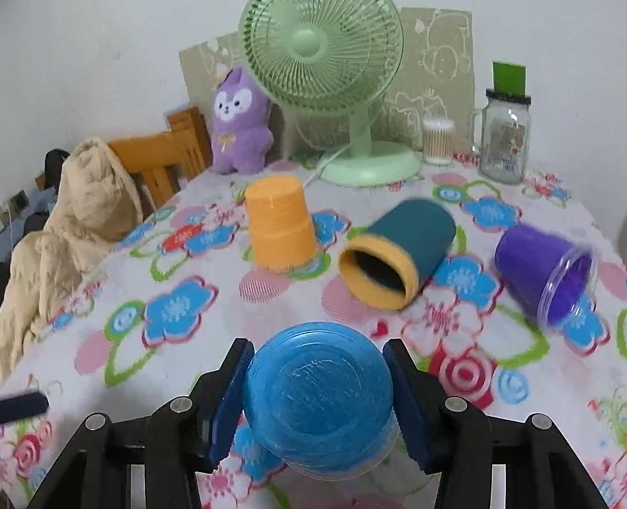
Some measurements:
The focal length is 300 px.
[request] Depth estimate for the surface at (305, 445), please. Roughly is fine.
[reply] Approximately 87 millimetres
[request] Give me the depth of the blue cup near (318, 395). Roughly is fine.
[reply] Approximately 96 millimetres
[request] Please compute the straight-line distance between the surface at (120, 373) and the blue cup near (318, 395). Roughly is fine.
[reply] Approximately 220 millimetres
